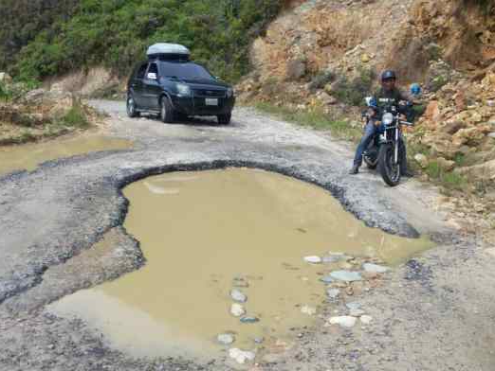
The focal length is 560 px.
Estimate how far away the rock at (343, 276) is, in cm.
472.3
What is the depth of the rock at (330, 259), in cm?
512.1
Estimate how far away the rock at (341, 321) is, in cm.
389.3
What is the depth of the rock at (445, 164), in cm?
855.5
